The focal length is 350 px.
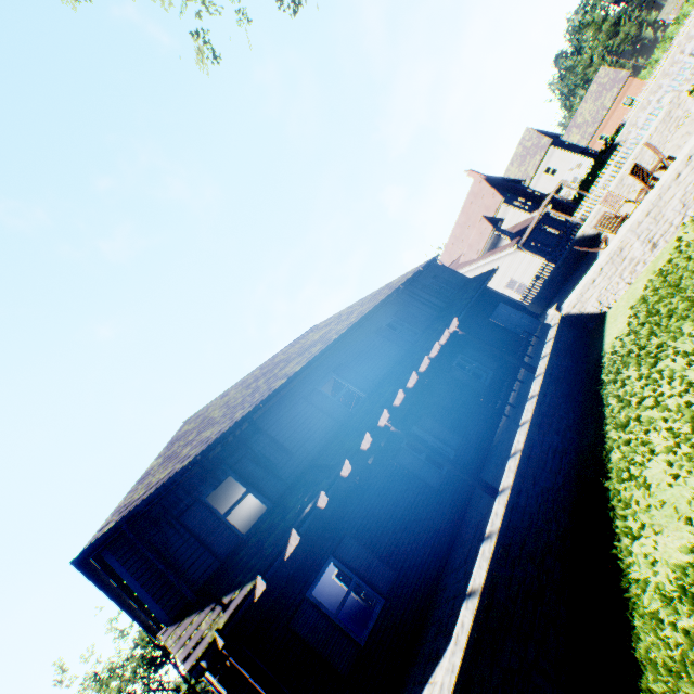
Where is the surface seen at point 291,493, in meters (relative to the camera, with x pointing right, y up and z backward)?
(-1.49, -3.92, -9.25)

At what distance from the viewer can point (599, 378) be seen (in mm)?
6812

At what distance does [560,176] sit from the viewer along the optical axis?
148ft

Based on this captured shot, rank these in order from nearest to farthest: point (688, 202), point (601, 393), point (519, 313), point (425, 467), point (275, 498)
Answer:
point (601, 393)
point (688, 202)
point (275, 498)
point (425, 467)
point (519, 313)

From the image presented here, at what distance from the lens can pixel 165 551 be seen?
8.02m

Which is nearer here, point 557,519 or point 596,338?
point 557,519

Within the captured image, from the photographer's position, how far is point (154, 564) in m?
7.80

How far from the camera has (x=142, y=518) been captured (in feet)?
27.6

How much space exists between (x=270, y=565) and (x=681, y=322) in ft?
27.7

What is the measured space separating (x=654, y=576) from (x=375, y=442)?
4.75 metres

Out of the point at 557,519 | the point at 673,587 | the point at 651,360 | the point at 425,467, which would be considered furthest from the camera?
the point at 425,467

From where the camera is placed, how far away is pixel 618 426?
5.29 meters

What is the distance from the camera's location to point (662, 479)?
13.3 ft

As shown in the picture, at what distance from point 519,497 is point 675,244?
631 centimetres

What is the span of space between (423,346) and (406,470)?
5.30 metres

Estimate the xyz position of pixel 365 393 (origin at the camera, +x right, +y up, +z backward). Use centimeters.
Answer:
(69, -168, -1268)

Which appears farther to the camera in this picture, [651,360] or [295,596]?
[295,596]

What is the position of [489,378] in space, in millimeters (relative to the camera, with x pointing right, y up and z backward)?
(6020, -1350, -14648)

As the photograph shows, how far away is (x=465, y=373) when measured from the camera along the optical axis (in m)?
14.6

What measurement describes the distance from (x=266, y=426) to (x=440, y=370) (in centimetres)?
751

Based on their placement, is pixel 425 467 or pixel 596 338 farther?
pixel 425 467

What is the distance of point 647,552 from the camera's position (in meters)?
3.71

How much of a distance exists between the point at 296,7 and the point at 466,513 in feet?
56.3
